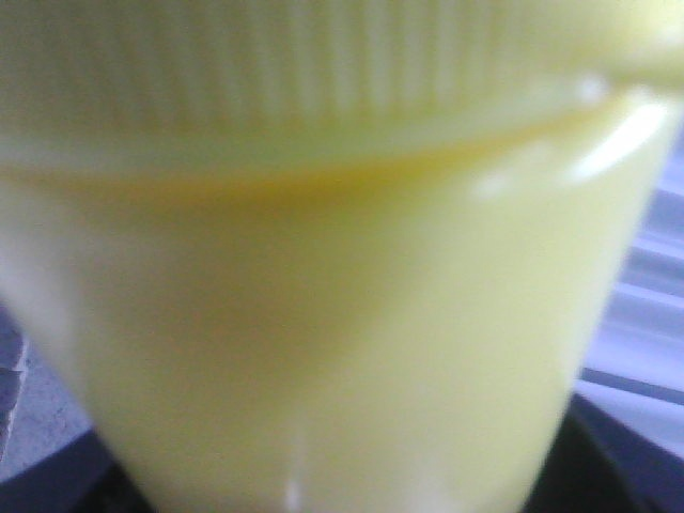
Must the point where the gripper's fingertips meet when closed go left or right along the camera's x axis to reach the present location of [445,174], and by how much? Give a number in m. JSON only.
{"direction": "right", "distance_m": 0.021}

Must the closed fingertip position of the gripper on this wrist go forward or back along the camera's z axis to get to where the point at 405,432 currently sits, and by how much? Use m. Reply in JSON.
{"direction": "back", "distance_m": 0.038}

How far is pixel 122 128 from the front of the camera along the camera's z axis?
76mm

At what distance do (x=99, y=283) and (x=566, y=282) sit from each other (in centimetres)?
19.8

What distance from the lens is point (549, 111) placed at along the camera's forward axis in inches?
7.64

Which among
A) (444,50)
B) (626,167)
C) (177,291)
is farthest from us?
(626,167)

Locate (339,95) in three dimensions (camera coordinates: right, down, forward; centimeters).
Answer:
(0.0, -2.2, 7.6)

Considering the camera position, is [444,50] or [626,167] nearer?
[444,50]

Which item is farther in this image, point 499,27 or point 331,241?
point 499,27

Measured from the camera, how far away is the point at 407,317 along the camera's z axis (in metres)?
0.066

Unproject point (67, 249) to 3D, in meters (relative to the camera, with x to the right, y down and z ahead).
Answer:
(-0.037, 0.001, 0.073)

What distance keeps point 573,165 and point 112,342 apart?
9.02 inches

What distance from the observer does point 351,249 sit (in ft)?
0.219

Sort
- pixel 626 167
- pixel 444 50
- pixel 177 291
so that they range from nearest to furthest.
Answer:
1. pixel 177 291
2. pixel 444 50
3. pixel 626 167

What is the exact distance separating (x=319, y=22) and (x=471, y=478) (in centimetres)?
6.3

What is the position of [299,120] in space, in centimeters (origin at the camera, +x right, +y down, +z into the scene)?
(-0.6, -1.8, 7.6)

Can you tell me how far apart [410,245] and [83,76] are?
0.167 ft

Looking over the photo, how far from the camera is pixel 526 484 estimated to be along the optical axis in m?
0.066

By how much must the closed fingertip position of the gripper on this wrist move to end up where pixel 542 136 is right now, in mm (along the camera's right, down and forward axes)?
(72, -72, 78)

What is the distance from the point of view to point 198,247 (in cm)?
6.5

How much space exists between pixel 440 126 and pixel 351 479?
94mm

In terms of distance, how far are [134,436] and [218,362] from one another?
0.016 meters

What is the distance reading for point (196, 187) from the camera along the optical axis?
72 mm

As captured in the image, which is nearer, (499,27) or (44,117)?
(44,117)

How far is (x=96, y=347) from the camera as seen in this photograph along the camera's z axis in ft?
0.218

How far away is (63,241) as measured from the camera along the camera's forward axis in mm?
74

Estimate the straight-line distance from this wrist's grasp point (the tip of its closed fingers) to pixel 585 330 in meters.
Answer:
0.154
